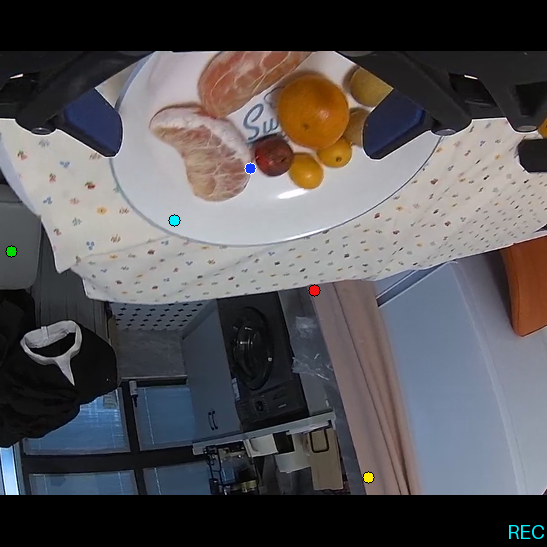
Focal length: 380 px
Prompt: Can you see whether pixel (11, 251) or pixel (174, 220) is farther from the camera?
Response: pixel (11, 251)

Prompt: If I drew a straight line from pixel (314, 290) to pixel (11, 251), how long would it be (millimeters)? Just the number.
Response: 1034

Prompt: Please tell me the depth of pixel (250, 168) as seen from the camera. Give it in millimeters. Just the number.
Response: 230

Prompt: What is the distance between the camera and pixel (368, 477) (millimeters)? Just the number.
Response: 1149

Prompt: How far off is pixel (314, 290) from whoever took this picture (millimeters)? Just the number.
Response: 1418

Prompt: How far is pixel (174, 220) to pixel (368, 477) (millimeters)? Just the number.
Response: 1243

